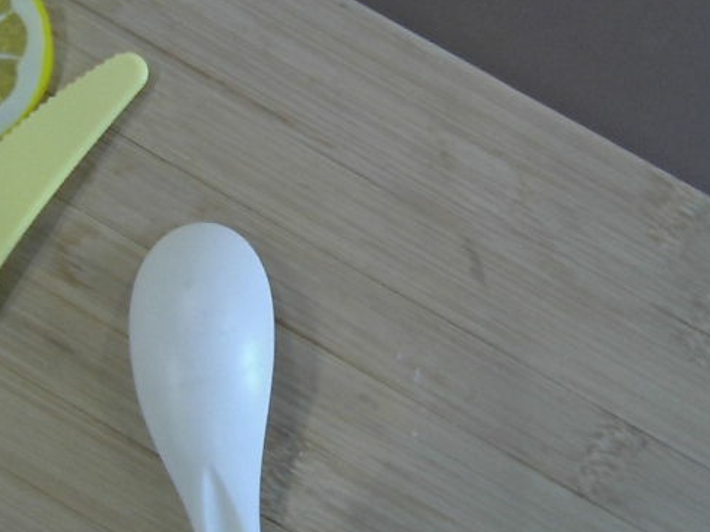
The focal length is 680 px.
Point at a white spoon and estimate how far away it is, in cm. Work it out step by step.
Position in the image: (200, 325)
Opposite edges: (140, 405), (267, 405)
Size in pixels = 267 - 140 = 127 px
True size ~ 3.2 cm
Depth = focal length * true size / size in pixels = 680 * 3.2 / 127 = 17.1 cm
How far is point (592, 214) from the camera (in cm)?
18.8
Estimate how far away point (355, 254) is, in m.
0.187
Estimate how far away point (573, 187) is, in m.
0.189
